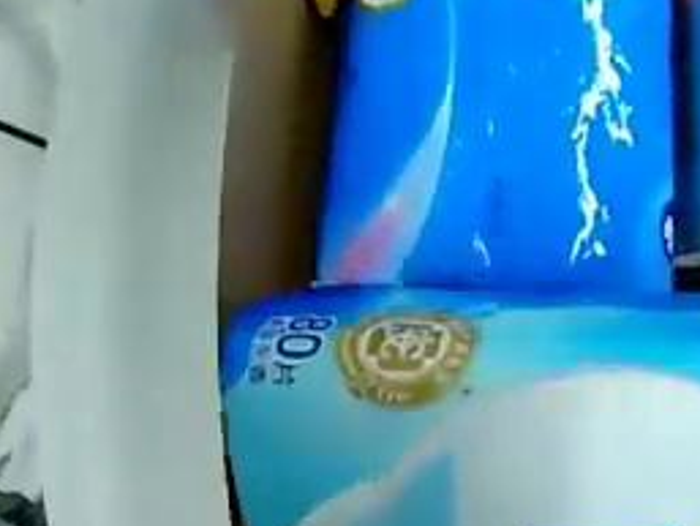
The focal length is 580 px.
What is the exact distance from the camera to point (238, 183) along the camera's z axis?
0.128 m

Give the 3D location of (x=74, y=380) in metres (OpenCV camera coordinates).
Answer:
(-0.123, 0.045, 0.227)

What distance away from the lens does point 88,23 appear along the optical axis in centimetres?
24.0

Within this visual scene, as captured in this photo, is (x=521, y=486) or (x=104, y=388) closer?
(x=521, y=486)

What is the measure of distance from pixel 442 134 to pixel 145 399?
15.6cm

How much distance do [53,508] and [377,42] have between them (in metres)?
0.238

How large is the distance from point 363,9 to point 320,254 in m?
0.071

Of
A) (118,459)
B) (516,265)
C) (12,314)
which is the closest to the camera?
(516,265)

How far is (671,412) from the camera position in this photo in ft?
0.184

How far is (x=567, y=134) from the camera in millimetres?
140

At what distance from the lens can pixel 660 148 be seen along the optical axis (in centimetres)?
13.8

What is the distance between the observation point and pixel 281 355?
82 mm

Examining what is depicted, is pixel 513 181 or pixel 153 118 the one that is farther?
pixel 153 118

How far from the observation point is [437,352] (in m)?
0.075

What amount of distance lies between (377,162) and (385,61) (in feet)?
0.095

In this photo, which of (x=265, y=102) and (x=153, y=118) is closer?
(x=265, y=102)

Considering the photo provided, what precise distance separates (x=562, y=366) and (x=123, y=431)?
0.671 ft

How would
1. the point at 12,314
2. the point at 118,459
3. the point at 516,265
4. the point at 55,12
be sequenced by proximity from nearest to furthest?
1. the point at 516,265
2. the point at 118,459
3. the point at 12,314
4. the point at 55,12

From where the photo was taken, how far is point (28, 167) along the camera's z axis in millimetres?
249

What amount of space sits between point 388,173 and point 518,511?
4.03 inches

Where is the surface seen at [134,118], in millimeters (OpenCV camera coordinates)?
(-94, -62, 229)

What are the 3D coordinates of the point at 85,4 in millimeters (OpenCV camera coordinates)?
(-137, -128, 242)

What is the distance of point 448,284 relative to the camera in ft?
0.469
